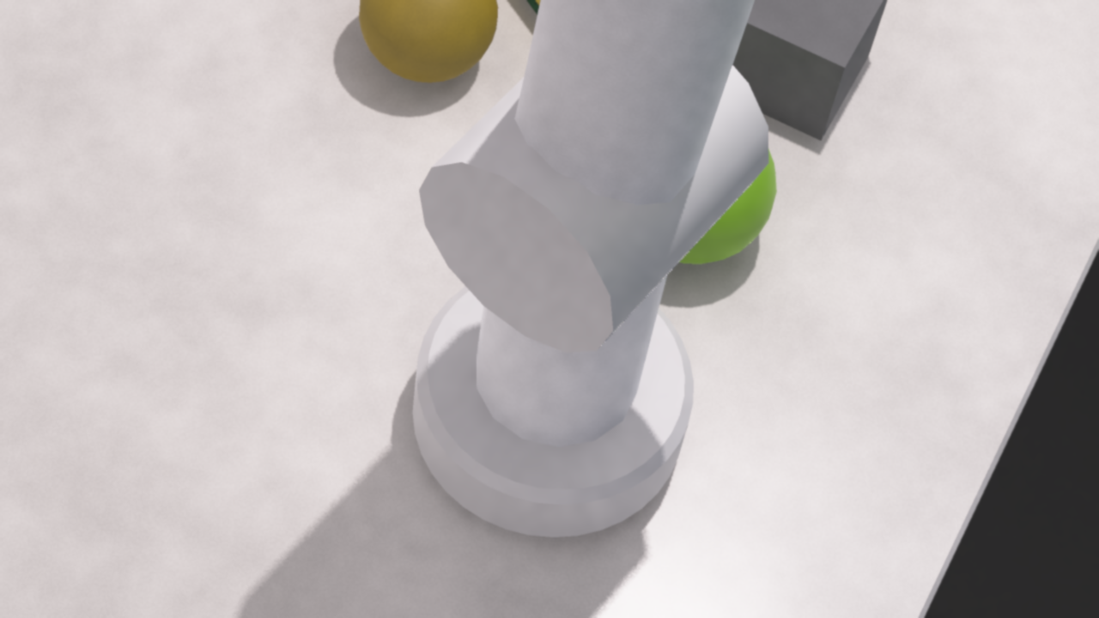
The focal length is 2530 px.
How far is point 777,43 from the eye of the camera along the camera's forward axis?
3.330ft

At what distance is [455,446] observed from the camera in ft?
3.022

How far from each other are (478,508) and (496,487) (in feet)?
0.073

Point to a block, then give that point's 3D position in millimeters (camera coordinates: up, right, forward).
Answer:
[806, 57], at (101, 103, 1013)

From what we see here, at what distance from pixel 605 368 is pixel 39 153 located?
272 mm

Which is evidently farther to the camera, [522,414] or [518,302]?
[522,414]

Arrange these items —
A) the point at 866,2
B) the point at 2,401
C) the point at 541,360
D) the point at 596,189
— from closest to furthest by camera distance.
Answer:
the point at 596,189
the point at 541,360
the point at 2,401
the point at 866,2

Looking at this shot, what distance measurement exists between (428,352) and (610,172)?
19.0 centimetres

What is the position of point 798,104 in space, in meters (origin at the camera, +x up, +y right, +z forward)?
(0.084, 0.102, 1.039)

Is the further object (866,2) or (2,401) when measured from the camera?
(866,2)

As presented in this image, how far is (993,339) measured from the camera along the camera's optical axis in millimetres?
1008

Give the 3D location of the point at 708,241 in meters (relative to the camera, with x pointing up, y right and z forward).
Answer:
(0.026, 0.062, 0.977)

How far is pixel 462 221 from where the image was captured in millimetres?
813

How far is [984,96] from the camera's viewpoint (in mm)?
1071

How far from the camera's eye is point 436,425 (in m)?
0.926

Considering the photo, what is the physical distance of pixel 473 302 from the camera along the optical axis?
37.51 inches

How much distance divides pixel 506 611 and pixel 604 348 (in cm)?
11.9

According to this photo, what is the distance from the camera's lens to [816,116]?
103.9 centimetres
